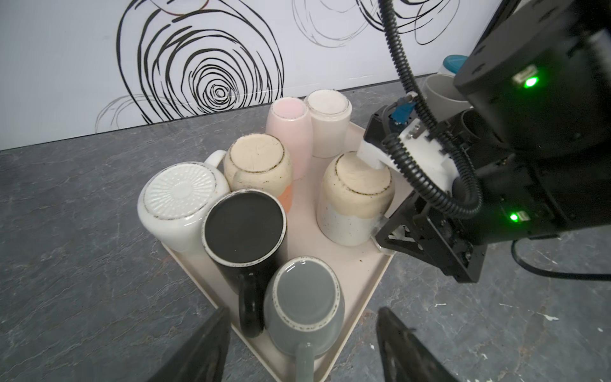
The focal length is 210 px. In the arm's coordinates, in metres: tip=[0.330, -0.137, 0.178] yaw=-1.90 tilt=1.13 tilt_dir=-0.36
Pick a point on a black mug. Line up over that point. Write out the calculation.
Black mug: at (245, 220)
Spot straight below the gripper: (295, 339)
Error right in the picture ≈ -0.049 m
Error up in the picture ≈ 0.091 m
Picture right, in the arm's axes = (cos(yaw), sin(yaw)) = (cos(-1.90), sin(-1.90)) = (-0.323, -0.946)
Picture up, in the arm's axes = (-sin(yaw), cos(yaw)) = (0.946, -0.323)
Move = error right × picture right + error up × picture up = -0.049 × (-0.323, -0.946) + 0.091 × (0.946, -0.323) = (0.102, 0.017) m
Target = tip + move = (0.330, -0.137) + (0.102, 0.017) = (0.432, -0.120) m
Distance to move = √(0.102² + 0.017²) = 0.103 m
Lined up before moving (within 0.02 m)? 0.103 ≥ 0.02, so no
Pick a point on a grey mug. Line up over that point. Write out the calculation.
Grey mug: at (304, 308)
Spot straight below the gripper: (295, 339)
Error right in the picture ≈ 0.007 m
Error up in the picture ≈ 0.018 m
Picture right, in the arm's axes = (cos(yaw), sin(yaw)) = (cos(-1.90), sin(-1.90)) = (-0.323, -0.946)
Picture up, in the arm's axes = (-sin(yaw), cos(yaw)) = (0.946, -0.323)
Move = error right × picture right + error up × picture up = 0.007 × (-0.323, -0.946) + 0.018 × (0.946, -0.323) = (0.015, -0.012) m
Target = tip + move = (0.330, -0.137) + (0.015, -0.012) = (0.345, -0.149) m
Distance to move = √(0.015² + (-0.012)²) = 0.019 m
Lined up before moving (within 0.02 m)? 0.019 < 0.02, so yes
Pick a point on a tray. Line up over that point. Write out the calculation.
Tray: at (359, 263)
Spot straight below the gripper: (295, 339)
Error right in the picture ≈ 0.089 m
Error up in the picture ≈ 0.090 m
Picture right, in the arm's axes = (cos(yaw), sin(yaw)) = (cos(-1.90), sin(-1.90)) = (-0.323, -0.946)
Picture up, in the arm's axes = (-sin(yaw), cos(yaw)) = (0.946, -0.323)
Move = error right × picture right + error up × picture up = 0.089 × (-0.323, -0.946) + 0.090 × (0.946, -0.323) = (0.056, -0.113) m
Target = tip + move = (0.330, -0.137) + (0.056, -0.113) = (0.386, -0.250) m
Distance to move = √(0.056² + (-0.113)²) = 0.126 m
Lined up before moving (within 0.02 m)? 0.126 ≥ 0.02, so no
